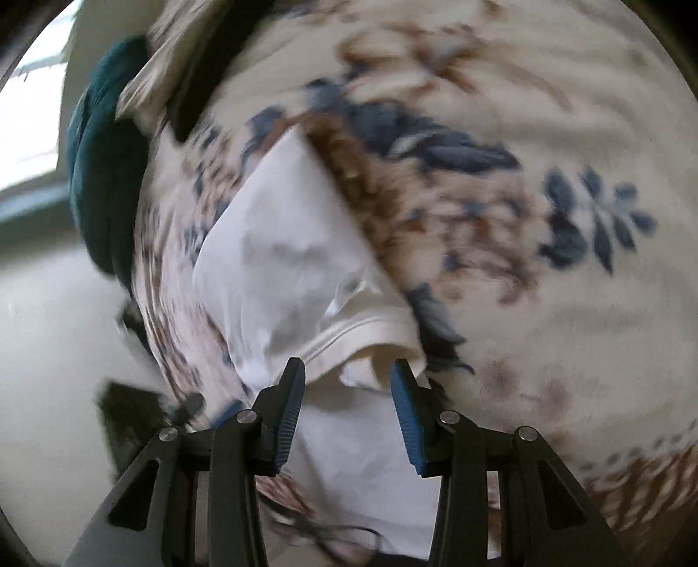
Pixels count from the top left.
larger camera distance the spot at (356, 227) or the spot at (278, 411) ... the spot at (356, 227)
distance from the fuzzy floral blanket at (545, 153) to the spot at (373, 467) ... 26.4 centimetres
